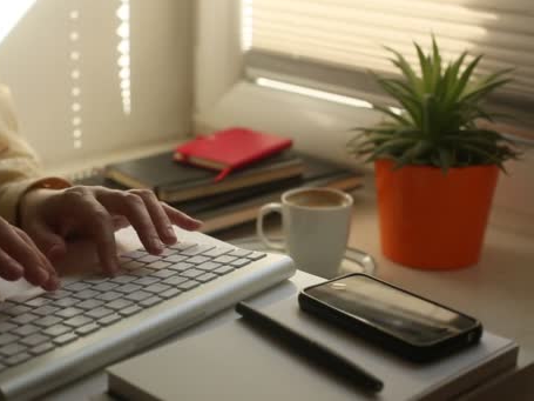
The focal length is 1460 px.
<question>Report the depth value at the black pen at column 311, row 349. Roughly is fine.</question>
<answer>The black pen at column 311, row 349 sits 90 centimeters from the camera.</answer>
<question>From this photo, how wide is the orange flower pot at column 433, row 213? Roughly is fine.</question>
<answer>The width across the orange flower pot at column 433, row 213 works out to 9 centimeters.</answer>
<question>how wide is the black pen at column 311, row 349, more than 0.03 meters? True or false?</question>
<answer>False</answer>
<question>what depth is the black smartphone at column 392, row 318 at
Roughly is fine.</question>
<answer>The distance from the camera to the black smartphone at column 392, row 318 is 94 centimeters.</answer>
